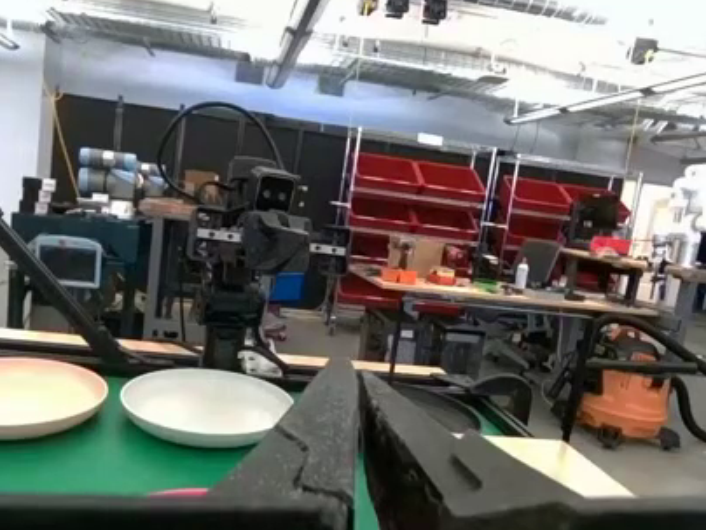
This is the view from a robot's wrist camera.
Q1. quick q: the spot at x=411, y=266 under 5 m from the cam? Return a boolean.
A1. true

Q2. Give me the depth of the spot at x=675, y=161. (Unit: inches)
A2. 217.2

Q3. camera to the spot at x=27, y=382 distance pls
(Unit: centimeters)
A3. 59.6

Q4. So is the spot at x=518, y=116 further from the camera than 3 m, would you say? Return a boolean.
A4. true

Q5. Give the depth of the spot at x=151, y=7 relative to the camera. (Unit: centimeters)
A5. 450.2

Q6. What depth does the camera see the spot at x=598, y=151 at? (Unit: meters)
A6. 5.513

